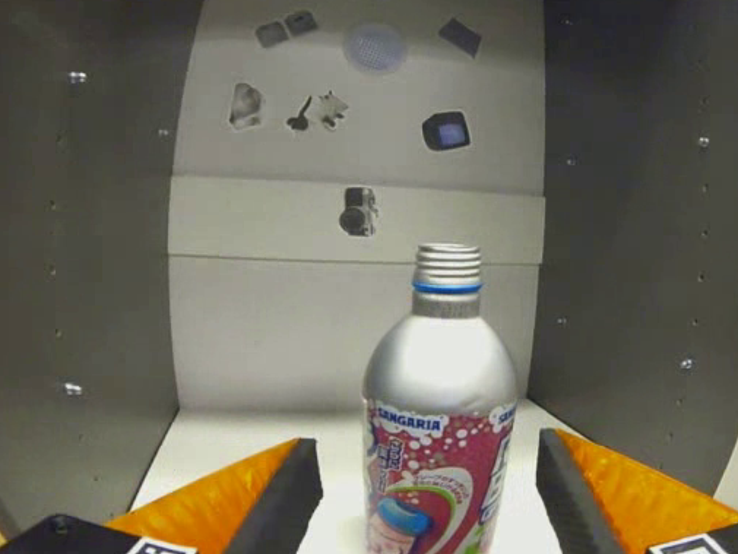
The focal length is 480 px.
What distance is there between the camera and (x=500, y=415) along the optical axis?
16.2 cm

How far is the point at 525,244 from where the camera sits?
0.412 m

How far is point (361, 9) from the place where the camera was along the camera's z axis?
369 mm

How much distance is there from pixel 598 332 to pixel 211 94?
1.305 feet

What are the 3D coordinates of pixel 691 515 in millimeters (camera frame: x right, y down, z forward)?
(71, 67, 76)

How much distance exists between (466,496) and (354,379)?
25.9cm

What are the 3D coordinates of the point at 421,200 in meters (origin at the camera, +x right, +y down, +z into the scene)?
(0.045, -0.074, 0.396)

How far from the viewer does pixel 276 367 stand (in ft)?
1.348

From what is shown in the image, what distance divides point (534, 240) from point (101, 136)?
364mm

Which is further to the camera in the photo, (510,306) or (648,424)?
(510,306)

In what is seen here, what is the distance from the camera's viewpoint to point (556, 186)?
0.385 meters

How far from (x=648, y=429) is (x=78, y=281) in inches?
13.95

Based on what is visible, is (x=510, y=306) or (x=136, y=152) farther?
(x=510, y=306)

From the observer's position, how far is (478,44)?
1.269ft

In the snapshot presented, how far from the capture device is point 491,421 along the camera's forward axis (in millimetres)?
159

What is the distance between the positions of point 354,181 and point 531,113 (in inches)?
7.40

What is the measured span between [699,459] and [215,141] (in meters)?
0.454

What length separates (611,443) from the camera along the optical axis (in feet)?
0.983

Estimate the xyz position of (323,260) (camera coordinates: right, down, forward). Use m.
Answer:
(-0.039, -0.015, 0.395)

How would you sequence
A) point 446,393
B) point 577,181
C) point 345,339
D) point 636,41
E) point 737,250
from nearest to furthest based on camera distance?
point 446,393
point 737,250
point 636,41
point 577,181
point 345,339

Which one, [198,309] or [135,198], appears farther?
[198,309]

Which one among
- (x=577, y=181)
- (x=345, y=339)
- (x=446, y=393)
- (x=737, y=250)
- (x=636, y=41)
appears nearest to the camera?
(x=446, y=393)

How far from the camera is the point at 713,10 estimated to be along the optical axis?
171mm
